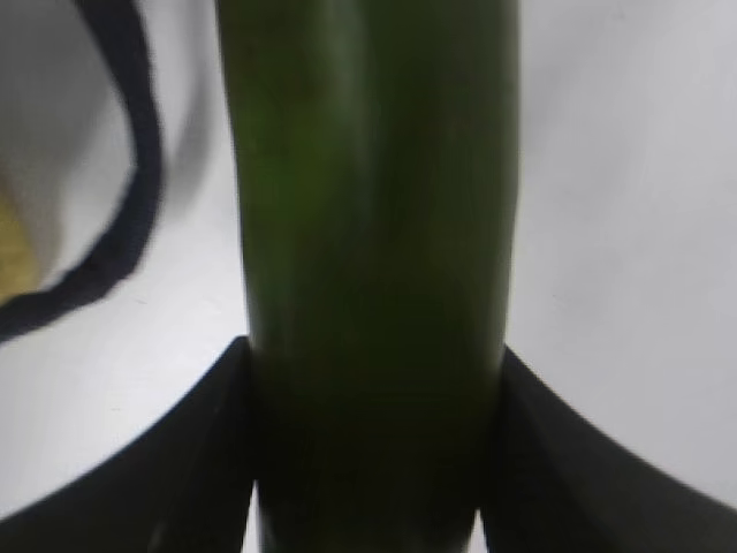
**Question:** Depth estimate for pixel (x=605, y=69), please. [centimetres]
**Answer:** 22.3 centimetres.

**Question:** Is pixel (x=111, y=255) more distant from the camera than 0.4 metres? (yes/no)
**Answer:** No.

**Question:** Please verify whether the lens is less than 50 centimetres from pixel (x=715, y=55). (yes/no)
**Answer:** Yes.

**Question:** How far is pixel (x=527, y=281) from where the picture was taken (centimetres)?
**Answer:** 23.9 centimetres.

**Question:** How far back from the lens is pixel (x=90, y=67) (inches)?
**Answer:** 8.4 inches.

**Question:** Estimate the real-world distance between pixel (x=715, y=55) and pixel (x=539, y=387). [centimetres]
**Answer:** 19.4 centimetres.

